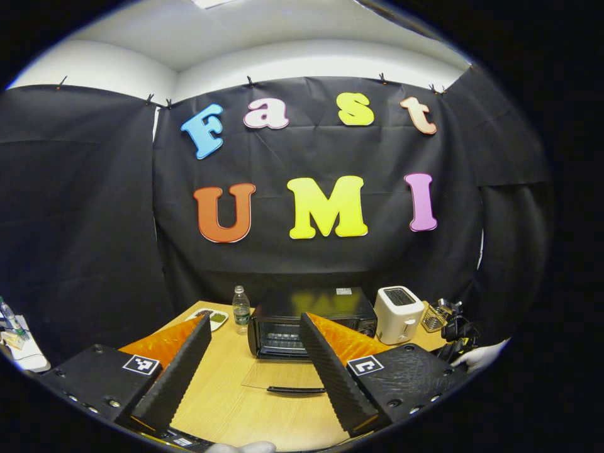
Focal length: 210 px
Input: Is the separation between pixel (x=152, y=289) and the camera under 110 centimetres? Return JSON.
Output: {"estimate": true}
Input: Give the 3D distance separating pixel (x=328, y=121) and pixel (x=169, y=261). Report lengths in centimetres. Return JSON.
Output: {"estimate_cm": 112.8}
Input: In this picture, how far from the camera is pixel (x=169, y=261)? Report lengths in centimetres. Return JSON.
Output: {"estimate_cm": 84.8}
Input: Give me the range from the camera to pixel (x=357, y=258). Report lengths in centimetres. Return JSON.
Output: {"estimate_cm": 81.8}
